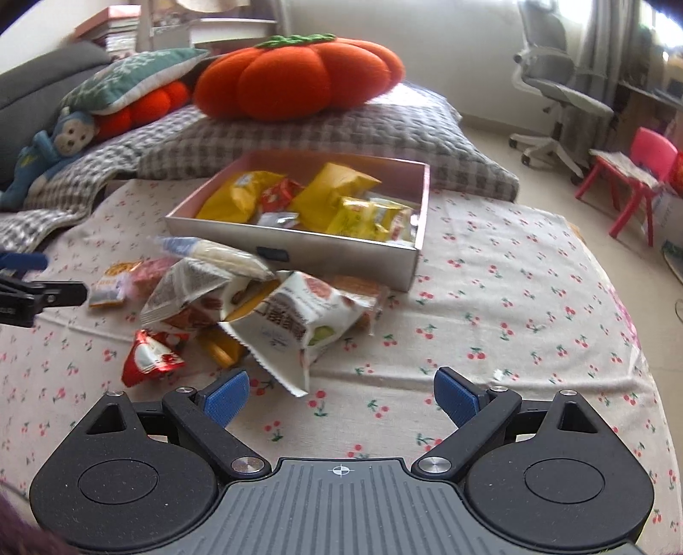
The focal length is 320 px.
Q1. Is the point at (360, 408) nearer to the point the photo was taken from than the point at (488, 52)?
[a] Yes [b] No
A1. a

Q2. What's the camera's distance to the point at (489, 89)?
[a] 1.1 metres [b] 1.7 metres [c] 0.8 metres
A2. b

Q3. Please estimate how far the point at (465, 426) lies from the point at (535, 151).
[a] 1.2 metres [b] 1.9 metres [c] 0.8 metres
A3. b

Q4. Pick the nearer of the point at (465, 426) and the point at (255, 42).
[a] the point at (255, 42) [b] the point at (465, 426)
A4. b

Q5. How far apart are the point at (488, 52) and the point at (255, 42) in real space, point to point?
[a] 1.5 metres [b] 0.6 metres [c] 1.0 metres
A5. a

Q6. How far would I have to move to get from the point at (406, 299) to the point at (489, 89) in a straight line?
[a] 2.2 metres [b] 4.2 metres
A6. a

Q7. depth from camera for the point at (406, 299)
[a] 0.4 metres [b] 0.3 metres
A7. b

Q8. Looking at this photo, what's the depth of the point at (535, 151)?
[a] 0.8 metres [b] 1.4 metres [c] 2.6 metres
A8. b

